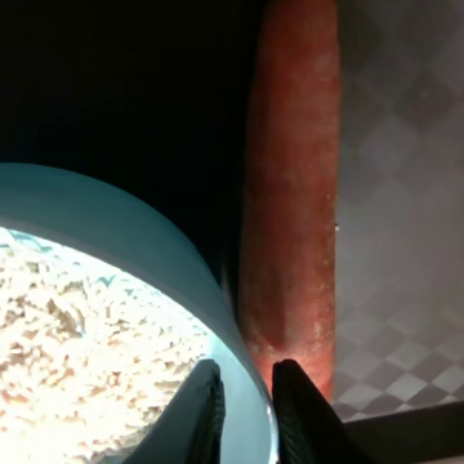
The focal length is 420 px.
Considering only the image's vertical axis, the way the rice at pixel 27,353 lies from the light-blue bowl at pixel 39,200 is down.
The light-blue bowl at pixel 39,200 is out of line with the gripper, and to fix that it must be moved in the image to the right.
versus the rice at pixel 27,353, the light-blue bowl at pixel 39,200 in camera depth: closer
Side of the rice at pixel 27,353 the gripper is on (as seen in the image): right
